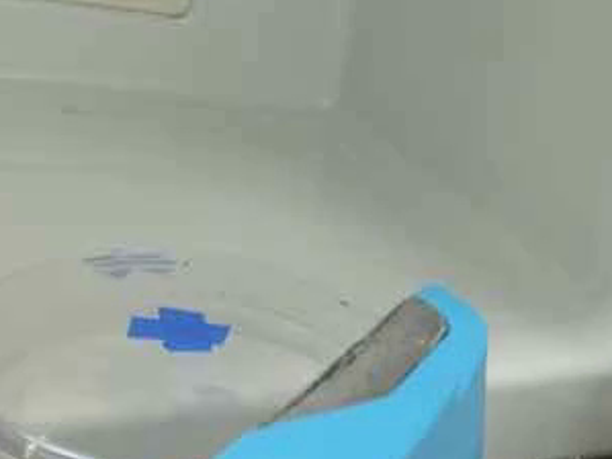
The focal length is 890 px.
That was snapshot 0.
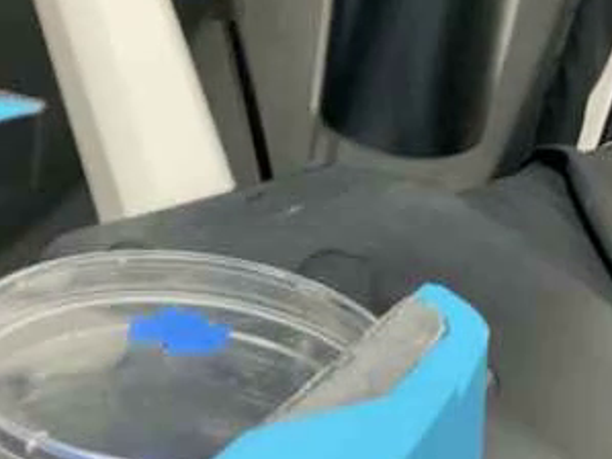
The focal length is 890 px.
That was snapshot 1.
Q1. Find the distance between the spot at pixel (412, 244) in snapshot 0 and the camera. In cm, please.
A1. 33.0 centimetres.

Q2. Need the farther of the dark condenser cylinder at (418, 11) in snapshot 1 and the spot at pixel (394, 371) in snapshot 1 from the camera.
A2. The dark condenser cylinder at (418, 11) in snapshot 1.

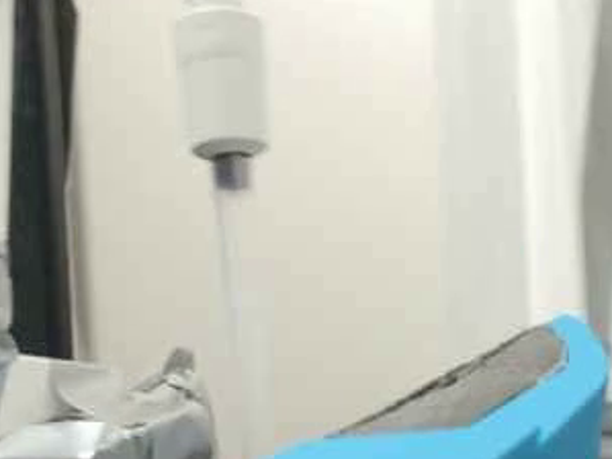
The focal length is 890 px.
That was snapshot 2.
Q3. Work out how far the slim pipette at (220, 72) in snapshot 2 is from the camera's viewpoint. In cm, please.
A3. 34.3 centimetres.

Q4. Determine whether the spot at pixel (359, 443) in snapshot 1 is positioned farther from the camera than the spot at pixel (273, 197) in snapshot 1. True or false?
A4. False.

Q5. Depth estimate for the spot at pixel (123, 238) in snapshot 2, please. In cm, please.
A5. 114.7 centimetres.

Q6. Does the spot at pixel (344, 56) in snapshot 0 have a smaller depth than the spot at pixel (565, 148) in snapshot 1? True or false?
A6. True.

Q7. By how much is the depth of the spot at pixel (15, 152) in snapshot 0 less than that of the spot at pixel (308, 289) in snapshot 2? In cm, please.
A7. 74.8 centimetres.

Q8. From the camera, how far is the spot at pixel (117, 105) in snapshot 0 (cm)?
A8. 43.9 centimetres.

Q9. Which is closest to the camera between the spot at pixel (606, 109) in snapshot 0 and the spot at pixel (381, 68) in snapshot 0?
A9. The spot at pixel (606, 109) in snapshot 0.

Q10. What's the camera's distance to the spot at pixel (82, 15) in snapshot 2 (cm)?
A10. 114.3 centimetres.

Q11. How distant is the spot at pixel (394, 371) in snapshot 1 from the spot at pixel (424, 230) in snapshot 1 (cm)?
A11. 22.5 centimetres.

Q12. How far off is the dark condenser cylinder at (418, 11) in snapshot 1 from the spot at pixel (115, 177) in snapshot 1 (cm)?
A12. 17.0 centimetres.

